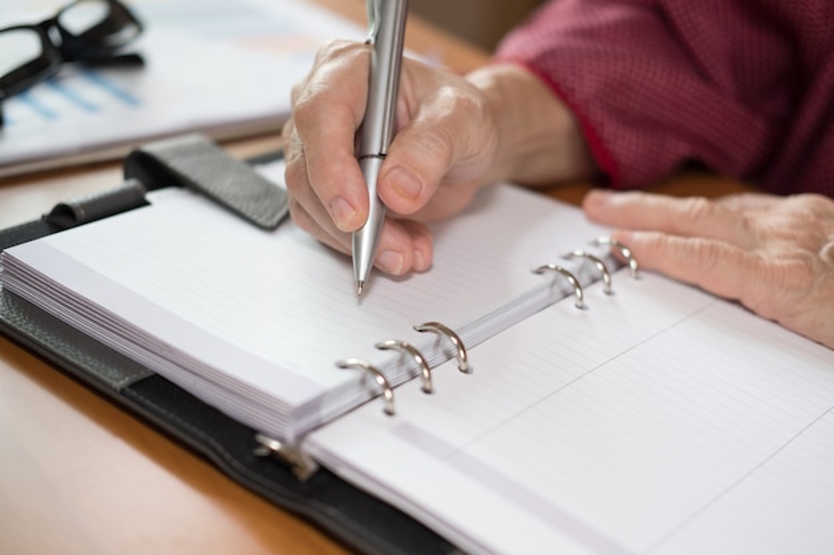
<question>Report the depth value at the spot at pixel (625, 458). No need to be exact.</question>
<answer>~0.45 m</answer>
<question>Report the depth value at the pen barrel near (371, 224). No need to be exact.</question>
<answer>~0.50 m</answer>
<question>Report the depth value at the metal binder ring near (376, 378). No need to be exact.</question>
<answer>~0.46 m</answer>
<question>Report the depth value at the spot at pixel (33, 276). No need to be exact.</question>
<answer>~0.49 m</answer>
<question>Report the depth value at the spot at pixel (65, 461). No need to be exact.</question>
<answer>~0.45 m</answer>
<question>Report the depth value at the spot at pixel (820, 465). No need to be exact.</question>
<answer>~0.46 m</answer>
